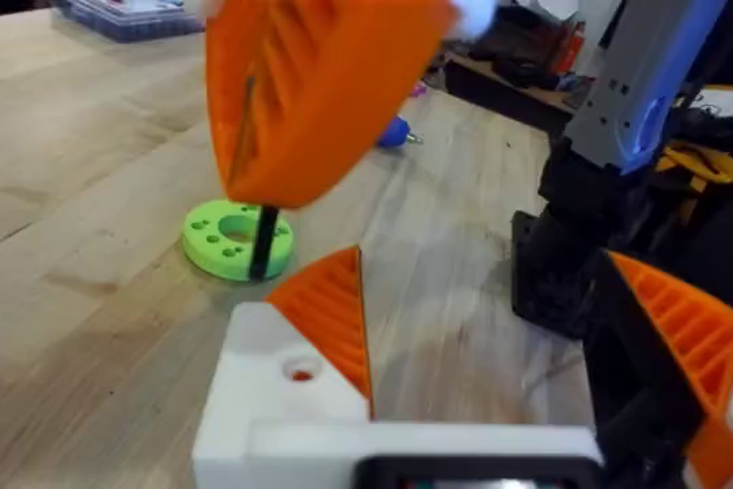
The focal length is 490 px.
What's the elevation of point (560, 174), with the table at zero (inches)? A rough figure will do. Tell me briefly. Relative to the table, the height of point (560, 174) is 5 in.
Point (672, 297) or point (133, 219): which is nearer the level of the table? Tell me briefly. The one that's lower is point (133, 219).
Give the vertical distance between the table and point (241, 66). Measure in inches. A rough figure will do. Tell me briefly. Relative to the table, the height of point (241, 66) is 9 in.
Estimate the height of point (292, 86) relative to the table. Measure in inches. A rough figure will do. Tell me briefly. Point (292, 86) is 9 in above the table.
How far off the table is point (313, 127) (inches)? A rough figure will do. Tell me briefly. Point (313, 127) is 9 in above the table.
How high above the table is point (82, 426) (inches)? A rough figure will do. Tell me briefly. Point (82, 426) is 0 in above the table.
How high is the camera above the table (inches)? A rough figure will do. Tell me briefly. The lens's height over the table is 10 in.
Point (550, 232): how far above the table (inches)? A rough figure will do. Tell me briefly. Relative to the table, the height of point (550, 232) is 2 in.
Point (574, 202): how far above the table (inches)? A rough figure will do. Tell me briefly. Point (574, 202) is 4 in above the table.
